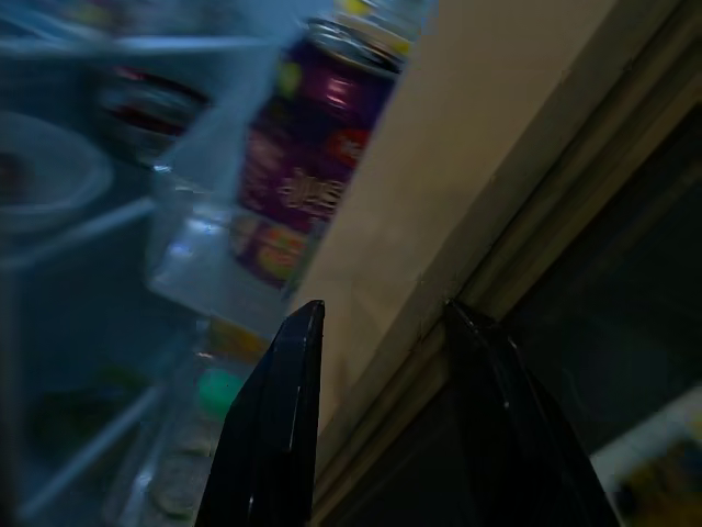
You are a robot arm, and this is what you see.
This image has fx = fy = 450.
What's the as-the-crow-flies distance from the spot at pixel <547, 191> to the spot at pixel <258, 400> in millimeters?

70mm.

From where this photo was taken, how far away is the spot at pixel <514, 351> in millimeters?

87mm.

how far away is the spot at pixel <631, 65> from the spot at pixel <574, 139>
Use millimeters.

15mm.

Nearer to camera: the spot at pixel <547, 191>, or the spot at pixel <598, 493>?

The spot at pixel <598, 493>.

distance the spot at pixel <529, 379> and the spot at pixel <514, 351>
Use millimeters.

7mm.

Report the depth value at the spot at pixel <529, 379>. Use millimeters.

81mm.

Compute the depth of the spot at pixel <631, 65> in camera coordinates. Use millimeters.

82mm.

